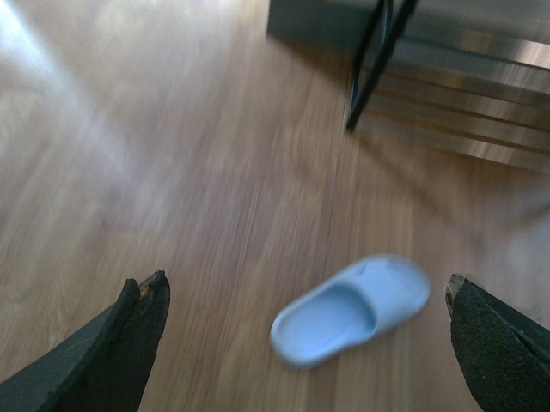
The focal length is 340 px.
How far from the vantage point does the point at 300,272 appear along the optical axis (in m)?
0.551

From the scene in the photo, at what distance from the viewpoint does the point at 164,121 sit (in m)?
0.663

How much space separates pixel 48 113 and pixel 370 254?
656 mm

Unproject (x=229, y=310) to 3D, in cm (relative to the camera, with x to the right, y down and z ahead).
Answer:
(-6.7, 15.0, 51.6)

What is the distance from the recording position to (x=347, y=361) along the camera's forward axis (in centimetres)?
50.0

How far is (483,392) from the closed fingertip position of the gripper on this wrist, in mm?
51

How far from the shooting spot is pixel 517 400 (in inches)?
2.87

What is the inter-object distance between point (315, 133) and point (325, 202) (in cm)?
15.5

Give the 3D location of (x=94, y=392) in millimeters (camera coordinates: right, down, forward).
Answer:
(-34, 35, 65)

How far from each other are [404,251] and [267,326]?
0.862 feet

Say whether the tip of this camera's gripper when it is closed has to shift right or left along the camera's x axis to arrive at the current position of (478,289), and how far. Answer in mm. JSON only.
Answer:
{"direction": "right", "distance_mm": 44}

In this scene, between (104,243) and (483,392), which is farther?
(104,243)

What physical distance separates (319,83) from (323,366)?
0.556 meters

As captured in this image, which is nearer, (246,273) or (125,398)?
(125,398)

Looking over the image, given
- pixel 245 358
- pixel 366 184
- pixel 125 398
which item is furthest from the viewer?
pixel 366 184

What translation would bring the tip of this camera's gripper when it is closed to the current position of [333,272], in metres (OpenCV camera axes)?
(0.085, 0.078, 0.452)

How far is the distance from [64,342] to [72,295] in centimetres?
52.2

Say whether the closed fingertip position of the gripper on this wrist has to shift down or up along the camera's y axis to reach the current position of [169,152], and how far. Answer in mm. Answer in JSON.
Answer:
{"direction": "up", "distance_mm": 130}

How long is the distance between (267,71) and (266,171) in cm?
25.5

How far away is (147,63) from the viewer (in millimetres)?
726

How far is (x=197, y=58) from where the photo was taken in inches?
29.20

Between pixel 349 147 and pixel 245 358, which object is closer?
pixel 245 358

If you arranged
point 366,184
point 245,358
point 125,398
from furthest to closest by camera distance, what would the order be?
point 366,184
point 245,358
point 125,398

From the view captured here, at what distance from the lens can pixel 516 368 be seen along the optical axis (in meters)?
0.073

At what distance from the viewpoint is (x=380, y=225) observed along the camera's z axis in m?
0.600

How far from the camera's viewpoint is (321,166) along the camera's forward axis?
2.115ft

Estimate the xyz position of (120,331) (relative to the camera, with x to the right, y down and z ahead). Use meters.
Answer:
(-0.033, 0.026, 0.073)
